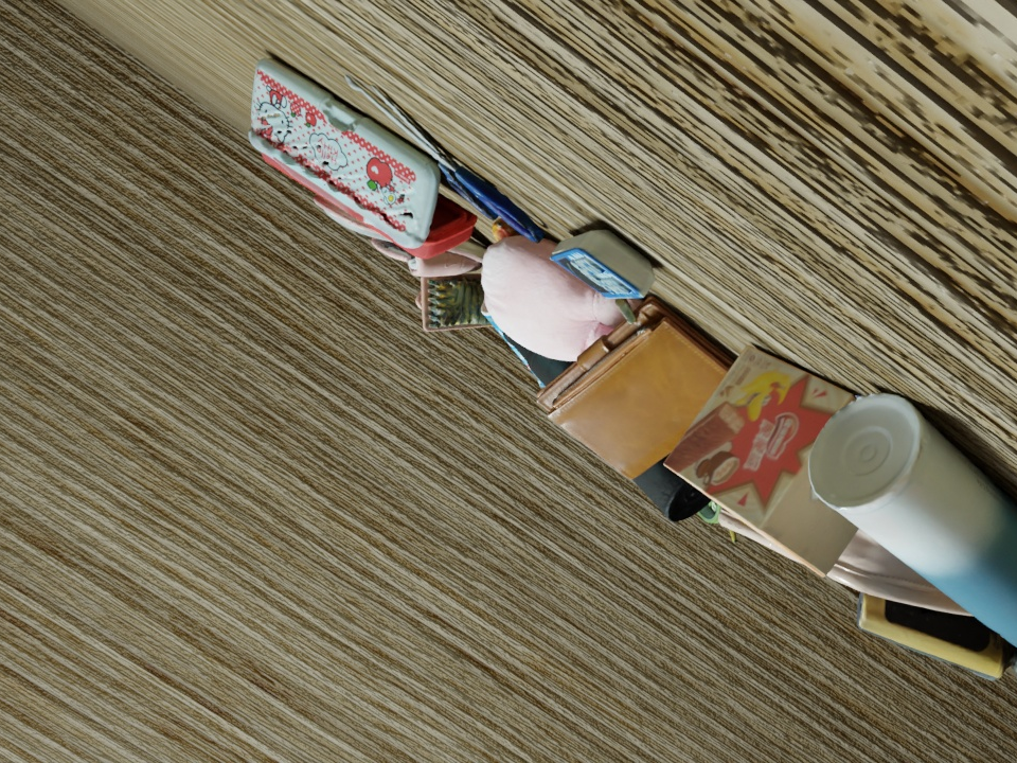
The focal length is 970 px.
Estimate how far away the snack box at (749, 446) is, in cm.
58.6
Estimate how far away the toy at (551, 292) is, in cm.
75.9
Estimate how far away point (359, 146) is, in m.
0.77
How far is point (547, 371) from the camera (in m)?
0.80
